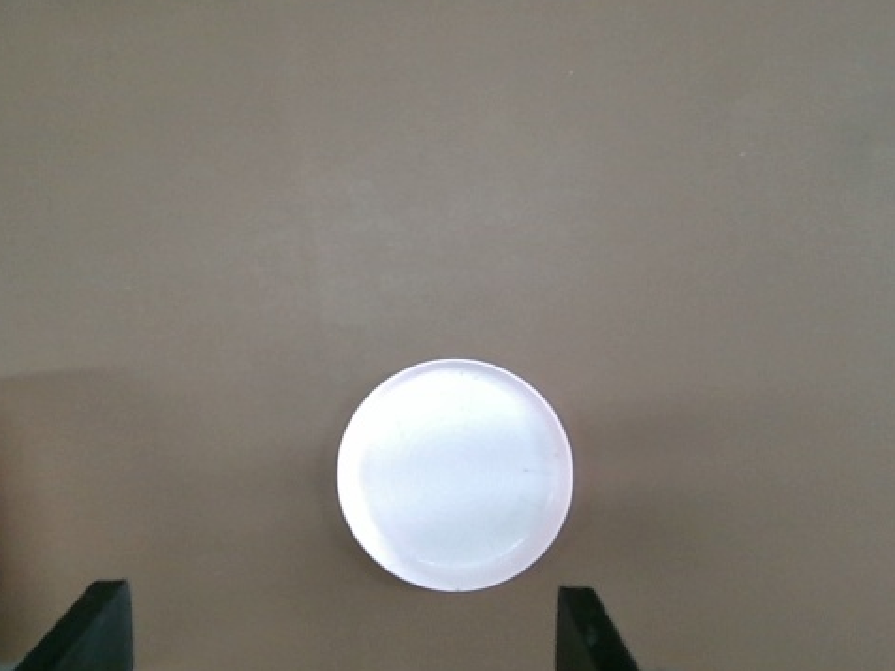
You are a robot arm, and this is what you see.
Operator: Is the pink plate at (455, 474) located on the left relative to the gripper in this image? (Y/N)
Robot: N
Operator: The pink plate at (455, 474): still ahead of the fingertips after they advance 200 mm in the direction they face? (Y/N)
Robot: Y
